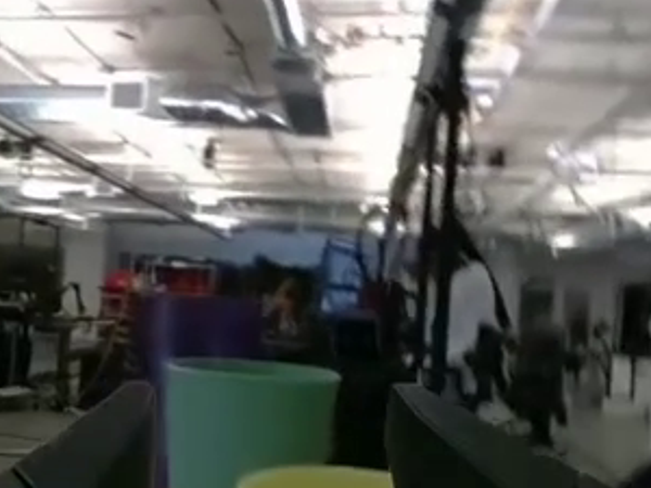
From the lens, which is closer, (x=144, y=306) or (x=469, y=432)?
(x=469, y=432)

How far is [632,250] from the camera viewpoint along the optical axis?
17.785ft

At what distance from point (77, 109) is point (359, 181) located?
2.373 meters

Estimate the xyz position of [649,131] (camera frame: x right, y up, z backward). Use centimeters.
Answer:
(231.0, 80.2, -554.1)

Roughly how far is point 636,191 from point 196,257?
3361 mm

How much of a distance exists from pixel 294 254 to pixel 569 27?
2503 mm

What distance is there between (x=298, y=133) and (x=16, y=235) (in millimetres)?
2529

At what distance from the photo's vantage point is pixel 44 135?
18.489 feet

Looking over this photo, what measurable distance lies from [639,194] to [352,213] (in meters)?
2.071

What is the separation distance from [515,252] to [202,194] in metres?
2.525

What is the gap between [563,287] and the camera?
18.004 ft

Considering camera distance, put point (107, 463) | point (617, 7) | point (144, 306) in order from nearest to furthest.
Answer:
point (107, 463), point (144, 306), point (617, 7)

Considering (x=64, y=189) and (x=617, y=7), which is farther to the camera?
(x=64, y=189)

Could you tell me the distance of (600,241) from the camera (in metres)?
5.499

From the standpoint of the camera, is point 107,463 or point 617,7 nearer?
point 107,463

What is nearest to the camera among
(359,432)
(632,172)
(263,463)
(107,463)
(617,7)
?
(107,463)

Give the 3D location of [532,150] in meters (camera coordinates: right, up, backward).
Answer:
(1.547, 0.700, -5.715)

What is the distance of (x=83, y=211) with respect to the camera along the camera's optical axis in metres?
5.828

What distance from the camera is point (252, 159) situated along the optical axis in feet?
19.394

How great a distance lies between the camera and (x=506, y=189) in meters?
5.706

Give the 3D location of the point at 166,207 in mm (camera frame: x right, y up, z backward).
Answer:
(-1367, 315, -5894)

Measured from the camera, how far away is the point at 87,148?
5.825 m

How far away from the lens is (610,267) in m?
5.430
